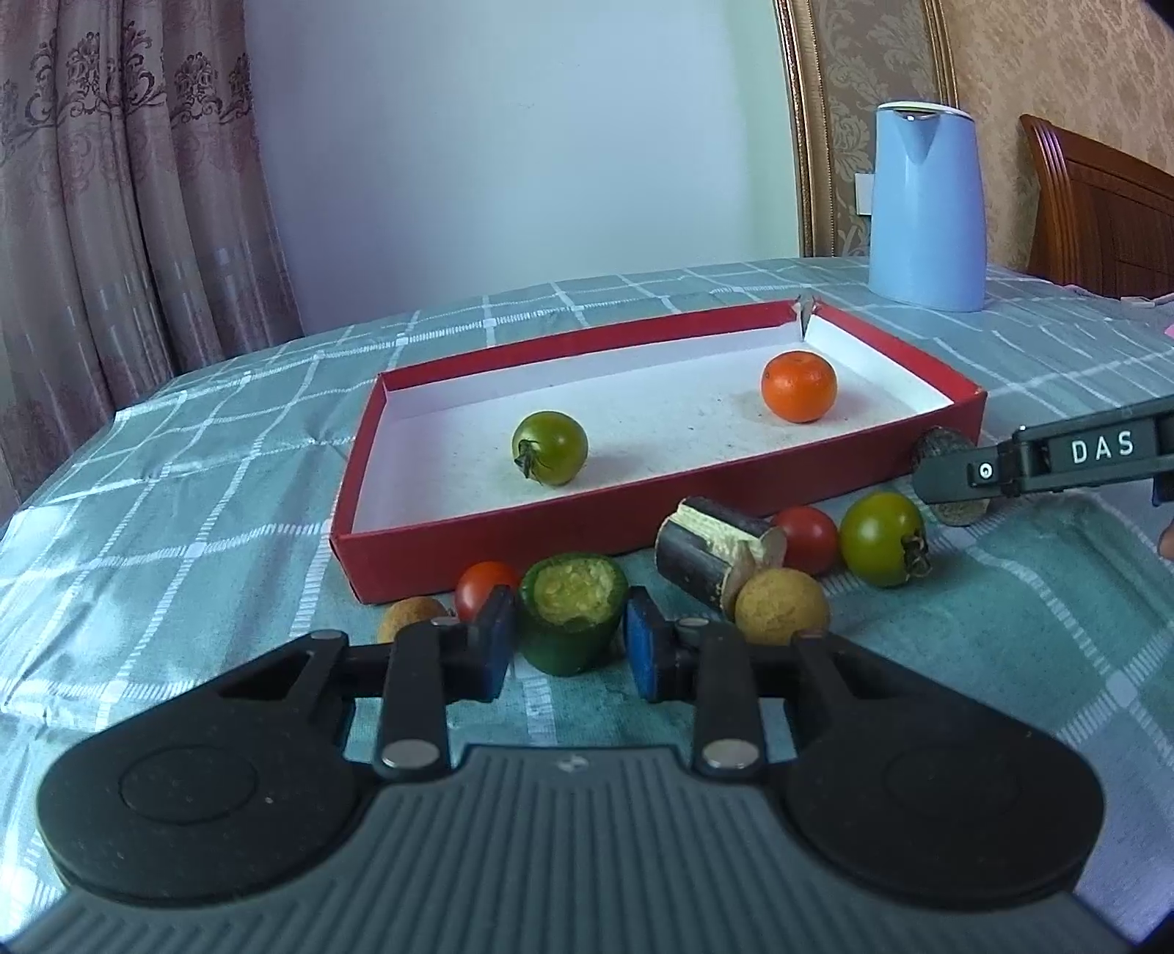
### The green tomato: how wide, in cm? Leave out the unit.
3.5

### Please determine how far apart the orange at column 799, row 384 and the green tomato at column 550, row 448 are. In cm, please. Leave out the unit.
13.8

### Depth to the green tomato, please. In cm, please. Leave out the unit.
24.5

